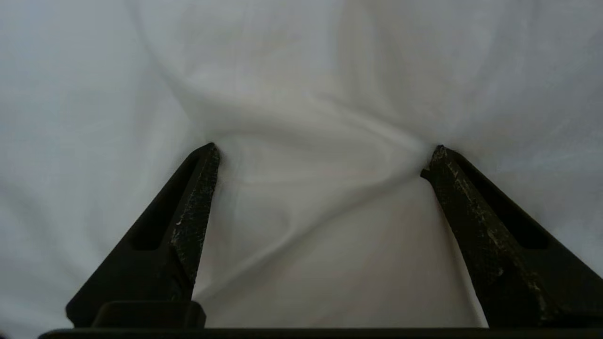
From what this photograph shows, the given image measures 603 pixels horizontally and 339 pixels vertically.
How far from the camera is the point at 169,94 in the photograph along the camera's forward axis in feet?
0.443

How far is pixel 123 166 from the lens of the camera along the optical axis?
12.9 centimetres

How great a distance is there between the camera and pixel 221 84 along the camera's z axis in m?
0.137

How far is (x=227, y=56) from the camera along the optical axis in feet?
0.460

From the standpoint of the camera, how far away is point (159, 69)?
0.437 ft

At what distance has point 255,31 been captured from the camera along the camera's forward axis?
0.473 ft

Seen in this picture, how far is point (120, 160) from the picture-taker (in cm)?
12.9

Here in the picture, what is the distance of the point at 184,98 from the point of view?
136mm

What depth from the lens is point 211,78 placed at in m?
0.137
